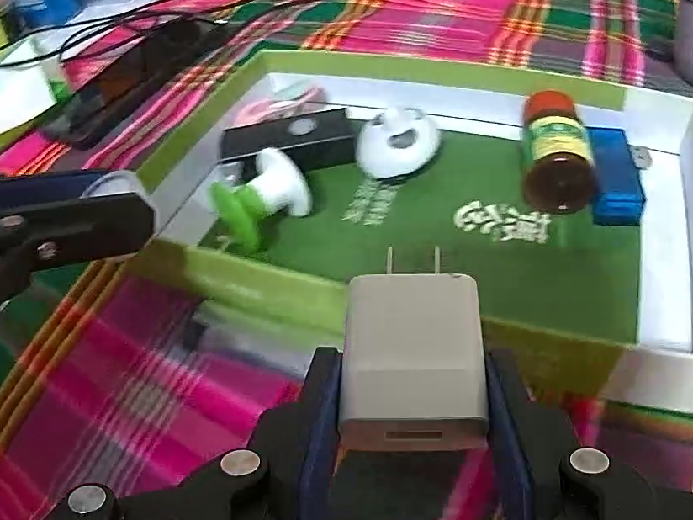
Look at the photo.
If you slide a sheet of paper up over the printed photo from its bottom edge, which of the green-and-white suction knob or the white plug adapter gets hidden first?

The white plug adapter

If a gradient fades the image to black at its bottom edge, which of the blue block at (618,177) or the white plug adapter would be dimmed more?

The white plug adapter

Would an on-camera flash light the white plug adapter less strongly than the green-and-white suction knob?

No

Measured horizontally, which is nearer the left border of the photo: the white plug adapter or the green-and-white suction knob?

The green-and-white suction knob

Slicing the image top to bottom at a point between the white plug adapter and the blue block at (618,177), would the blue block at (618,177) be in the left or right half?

Right

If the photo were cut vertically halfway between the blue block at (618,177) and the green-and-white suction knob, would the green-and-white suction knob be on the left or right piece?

Left

